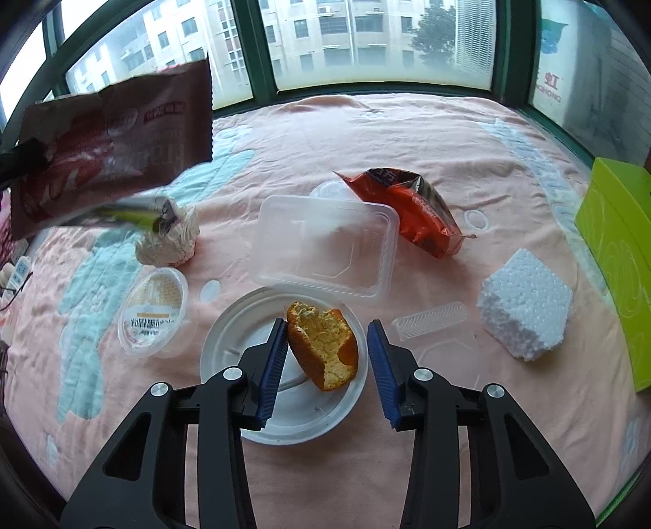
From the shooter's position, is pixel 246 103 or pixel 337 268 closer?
pixel 337 268

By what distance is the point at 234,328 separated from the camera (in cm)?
14.8

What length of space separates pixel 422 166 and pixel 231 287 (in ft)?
0.73

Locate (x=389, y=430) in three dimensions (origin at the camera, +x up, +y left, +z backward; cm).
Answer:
(-8.8, -3.2, -10.8)

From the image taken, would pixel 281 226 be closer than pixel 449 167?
Yes

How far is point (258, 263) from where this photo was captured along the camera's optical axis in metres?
0.19

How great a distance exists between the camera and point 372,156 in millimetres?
270

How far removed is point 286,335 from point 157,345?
8.0 cm

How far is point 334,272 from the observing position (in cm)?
17.5

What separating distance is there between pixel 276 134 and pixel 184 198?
0.17 meters

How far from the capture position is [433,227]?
0.13m

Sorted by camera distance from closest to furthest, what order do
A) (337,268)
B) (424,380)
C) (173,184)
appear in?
(424,380) < (337,268) < (173,184)

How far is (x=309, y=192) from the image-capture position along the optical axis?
0.24 m

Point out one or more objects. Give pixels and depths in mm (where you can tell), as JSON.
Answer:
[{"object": "clear plastic box", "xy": [325, 240]}, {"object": "crumpled paper ball", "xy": [171, 240], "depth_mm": 172}, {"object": "foam block", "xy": [525, 305], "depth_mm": 112}, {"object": "white round lid", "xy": [243, 346]}, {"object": "small clear tray", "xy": [431, 321]}, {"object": "sealed cup", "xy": [152, 313], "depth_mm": 138}]

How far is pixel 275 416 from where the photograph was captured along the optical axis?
0.381ft

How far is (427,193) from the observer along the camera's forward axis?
0.493ft

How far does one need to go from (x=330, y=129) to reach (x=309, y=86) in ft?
0.84

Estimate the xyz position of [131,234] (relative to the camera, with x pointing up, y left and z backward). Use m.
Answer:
(0.036, 0.251, -0.247)
